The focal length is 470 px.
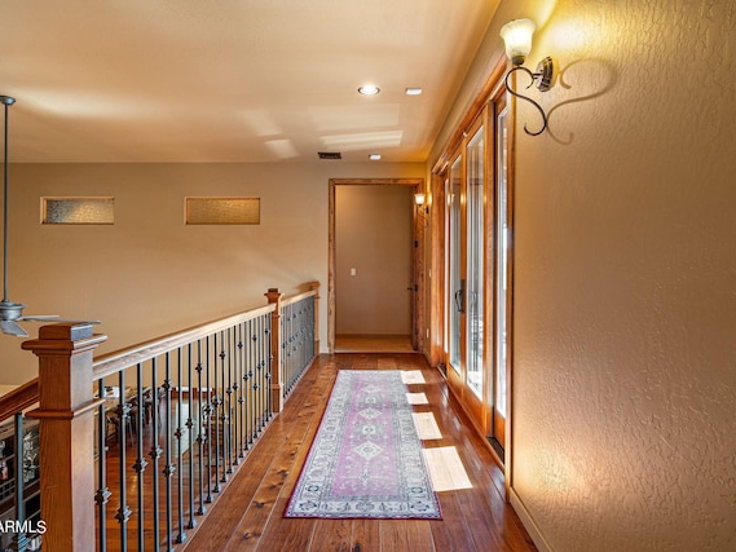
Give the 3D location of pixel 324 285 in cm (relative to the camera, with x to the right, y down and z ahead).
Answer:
(-59, 12, 630)

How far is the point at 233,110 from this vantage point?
4213 millimetres

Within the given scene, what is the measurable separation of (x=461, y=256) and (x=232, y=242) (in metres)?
3.49

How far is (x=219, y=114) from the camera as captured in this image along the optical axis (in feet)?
14.2

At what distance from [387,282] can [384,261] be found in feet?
1.16

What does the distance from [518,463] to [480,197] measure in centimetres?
184

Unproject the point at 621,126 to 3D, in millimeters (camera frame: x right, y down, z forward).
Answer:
(691, -409, 1272)

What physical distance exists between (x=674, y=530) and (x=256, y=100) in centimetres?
391

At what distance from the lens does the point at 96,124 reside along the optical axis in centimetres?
466

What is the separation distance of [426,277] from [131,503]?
160 inches

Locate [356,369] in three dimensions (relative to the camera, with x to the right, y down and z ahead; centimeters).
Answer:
(-13, 106, 530)

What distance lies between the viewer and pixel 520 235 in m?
2.13

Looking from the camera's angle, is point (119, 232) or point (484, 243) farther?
point (119, 232)

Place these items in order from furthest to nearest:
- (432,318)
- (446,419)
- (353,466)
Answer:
(432,318)
(446,419)
(353,466)

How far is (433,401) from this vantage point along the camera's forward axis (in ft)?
13.2

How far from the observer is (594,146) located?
1.43 meters

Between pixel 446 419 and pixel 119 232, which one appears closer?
pixel 446 419

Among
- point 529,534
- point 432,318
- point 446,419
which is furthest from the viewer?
point 432,318

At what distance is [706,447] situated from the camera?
945 millimetres

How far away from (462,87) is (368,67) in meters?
0.78

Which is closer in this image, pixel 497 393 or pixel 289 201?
pixel 497 393

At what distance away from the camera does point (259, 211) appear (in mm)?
6322

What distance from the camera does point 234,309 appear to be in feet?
20.6
